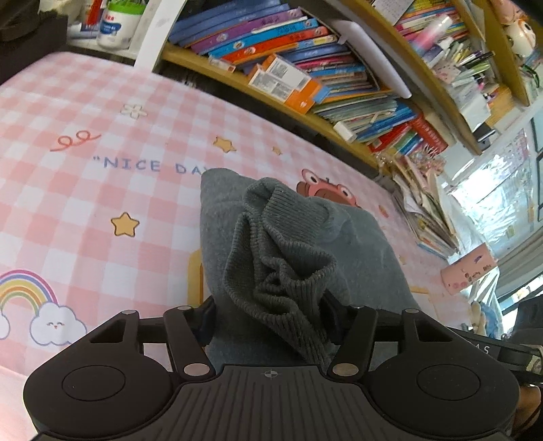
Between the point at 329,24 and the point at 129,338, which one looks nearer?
the point at 129,338

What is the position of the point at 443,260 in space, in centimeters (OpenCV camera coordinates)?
(56.4, 8.8, 69.3)

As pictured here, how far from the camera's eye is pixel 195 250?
0.221 metres

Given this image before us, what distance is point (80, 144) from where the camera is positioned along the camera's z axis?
201 mm

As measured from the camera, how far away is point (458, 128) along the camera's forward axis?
0.580 meters

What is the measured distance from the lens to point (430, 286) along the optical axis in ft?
1.646

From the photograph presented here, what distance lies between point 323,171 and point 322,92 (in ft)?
0.592

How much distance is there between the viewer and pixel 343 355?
0.065 metres

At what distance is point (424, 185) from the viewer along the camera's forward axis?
56.0 centimetres

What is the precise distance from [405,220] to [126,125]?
2.212ft

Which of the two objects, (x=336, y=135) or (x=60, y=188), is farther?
(x=336, y=135)

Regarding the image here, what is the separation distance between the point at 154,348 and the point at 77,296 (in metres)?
0.068

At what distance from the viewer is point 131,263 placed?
17.7 cm

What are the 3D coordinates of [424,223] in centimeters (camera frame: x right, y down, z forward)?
(40.9, -2.9, 59.2)

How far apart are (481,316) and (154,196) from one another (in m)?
2.198

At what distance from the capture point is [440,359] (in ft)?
0.180

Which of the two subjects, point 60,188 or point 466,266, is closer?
point 60,188
